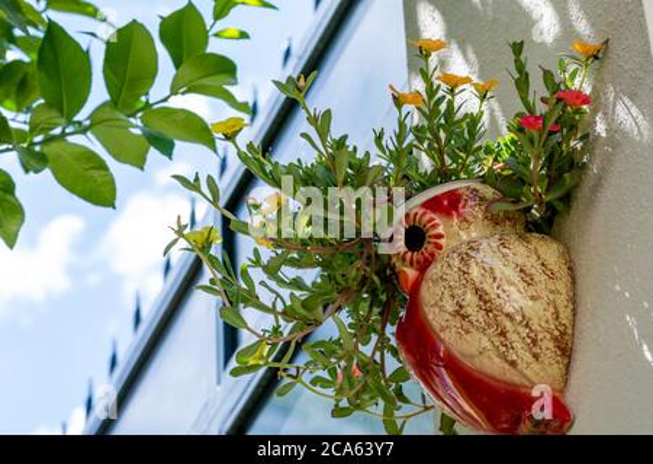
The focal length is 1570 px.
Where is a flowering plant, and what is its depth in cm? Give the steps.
Position in the image: (359, 257)
Edge pixels: (232, 370), (602, 44)
Apparent size = √((602 − 232)² + (370 − 44)²) = 493 px
Actual size ≈ 45.3 cm
Depth = focal length × actual size / apparent size = 1570 × 45.3 / 493 = 144.3 cm
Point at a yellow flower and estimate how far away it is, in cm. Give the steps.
Position in the image: (430, 45)
Edge pixels: (408, 41), (447, 45)
Apparent size = √((447 − 408)² + (45 − 41)²) = 39 px
Actual size ≈ 3.6 cm
Depth = focal length × actual size / apparent size = 1570 × 3.6 / 39 = 144.9 cm
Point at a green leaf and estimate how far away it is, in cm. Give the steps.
Position in the image: (63, 71)
Edge pixels: (54, 22), (71, 118)
Apparent size = √((71 − 54)² + (118 − 22)²) = 97 px
Actual size ≈ 7.2 cm
Depth = focal length × actual size / apparent size = 1570 × 7.2 / 97 = 116.5 cm
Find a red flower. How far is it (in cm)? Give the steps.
Position in the image: (536, 123)
Edge pixels: (520, 121), (559, 128)
Apparent size = √((559 − 520)² + (128 − 121)²) = 40 px
Actual size ≈ 3.4 cm
Depth = focal length × actual size / apparent size = 1570 × 3.4 / 40 = 133.4 cm
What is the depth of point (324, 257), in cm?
144.9
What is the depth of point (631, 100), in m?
1.30
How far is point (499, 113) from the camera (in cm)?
158.0
